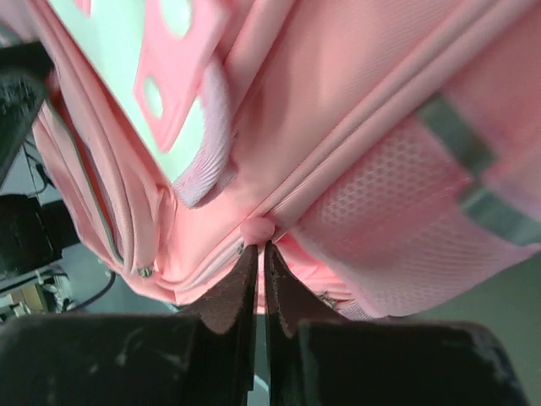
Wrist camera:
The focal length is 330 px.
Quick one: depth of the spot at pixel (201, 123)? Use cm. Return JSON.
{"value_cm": 11.4}

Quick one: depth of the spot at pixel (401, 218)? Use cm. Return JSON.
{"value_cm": 11.4}

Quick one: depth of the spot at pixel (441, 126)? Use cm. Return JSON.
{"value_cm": 9.5}

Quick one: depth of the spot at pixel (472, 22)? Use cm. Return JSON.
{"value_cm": 7.8}

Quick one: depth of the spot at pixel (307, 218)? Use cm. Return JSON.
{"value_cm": 13.4}

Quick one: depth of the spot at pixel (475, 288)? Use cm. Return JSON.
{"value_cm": 16.8}

